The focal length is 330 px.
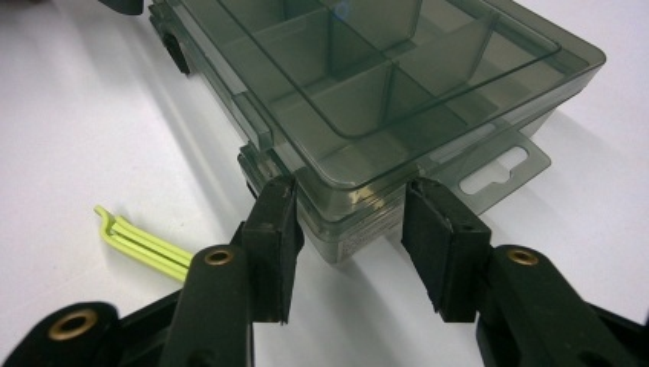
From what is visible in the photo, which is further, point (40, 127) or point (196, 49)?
point (40, 127)

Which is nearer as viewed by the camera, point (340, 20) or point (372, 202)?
point (372, 202)

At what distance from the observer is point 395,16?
18.8cm

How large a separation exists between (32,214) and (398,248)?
0.163m

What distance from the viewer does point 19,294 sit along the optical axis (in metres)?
0.130

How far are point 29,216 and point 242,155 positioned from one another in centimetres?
11.6

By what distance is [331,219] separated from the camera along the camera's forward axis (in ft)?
0.269

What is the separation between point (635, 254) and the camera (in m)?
0.134

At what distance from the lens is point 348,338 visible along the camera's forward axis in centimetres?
12.0

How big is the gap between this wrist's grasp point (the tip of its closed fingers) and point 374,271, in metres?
0.037

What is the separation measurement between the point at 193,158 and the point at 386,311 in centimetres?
11.4

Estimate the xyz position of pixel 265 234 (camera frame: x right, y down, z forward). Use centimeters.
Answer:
(-1.2, 1.1, 7.0)

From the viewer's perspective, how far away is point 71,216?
148 millimetres

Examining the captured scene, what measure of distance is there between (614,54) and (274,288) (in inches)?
9.84

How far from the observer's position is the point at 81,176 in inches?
6.29

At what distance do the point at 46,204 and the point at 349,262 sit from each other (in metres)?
0.141

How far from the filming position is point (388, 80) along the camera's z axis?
12.7 cm

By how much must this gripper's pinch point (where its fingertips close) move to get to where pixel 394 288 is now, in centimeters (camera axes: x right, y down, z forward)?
(1.8, 3.4, 1.7)

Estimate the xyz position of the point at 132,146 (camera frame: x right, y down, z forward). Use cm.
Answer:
(-9.8, -1.9, 16.9)

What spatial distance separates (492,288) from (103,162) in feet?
0.578

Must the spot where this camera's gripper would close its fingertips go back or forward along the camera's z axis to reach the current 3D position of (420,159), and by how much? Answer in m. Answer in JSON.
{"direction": "back", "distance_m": 0.023}

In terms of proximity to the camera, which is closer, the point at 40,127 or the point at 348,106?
the point at 348,106

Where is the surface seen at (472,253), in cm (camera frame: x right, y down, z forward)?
(3.1, 1.5, 7.0)

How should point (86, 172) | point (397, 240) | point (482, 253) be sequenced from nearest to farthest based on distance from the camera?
1. point (482, 253)
2. point (397, 240)
3. point (86, 172)

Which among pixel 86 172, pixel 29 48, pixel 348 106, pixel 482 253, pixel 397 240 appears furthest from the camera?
pixel 29 48

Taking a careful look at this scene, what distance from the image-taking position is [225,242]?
0.140m

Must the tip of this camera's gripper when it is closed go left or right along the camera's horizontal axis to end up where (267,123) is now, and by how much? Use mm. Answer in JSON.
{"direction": "left", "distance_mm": 26}
